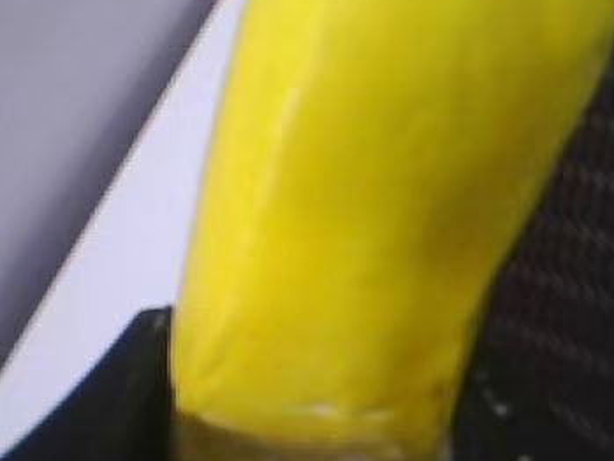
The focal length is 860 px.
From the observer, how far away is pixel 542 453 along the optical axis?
85 millimetres

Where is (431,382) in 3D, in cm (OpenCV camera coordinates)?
(1.4, 1.7, 9.8)

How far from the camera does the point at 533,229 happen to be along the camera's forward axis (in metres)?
0.32

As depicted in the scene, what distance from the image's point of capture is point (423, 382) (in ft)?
0.32

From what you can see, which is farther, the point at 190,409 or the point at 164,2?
the point at 164,2

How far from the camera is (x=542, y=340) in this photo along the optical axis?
1.041ft

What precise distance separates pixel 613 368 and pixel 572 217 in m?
0.05

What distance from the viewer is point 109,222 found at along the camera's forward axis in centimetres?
40.8

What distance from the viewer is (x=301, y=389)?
95 millimetres

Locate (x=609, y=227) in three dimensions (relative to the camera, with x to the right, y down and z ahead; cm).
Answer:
(10.8, -0.1, 31.4)

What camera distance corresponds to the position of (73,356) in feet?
1.33

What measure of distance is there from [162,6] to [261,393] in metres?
0.35

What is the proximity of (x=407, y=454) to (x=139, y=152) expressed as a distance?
324 mm

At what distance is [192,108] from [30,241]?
10.8 cm

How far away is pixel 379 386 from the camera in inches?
3.76

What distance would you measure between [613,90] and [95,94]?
241 millimetres

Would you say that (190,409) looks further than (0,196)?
No

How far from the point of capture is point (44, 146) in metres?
0.43

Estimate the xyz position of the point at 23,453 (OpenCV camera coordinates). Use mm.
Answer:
(-27, 21, 84)

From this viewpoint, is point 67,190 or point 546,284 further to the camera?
point 67,190

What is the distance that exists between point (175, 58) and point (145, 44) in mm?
20

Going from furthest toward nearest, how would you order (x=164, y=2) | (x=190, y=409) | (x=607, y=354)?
1. (x=164, y=2)
2. (x=607, y=354)
3. (x=190, y=409)

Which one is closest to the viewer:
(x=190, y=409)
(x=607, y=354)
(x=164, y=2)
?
(x=190, y=409)
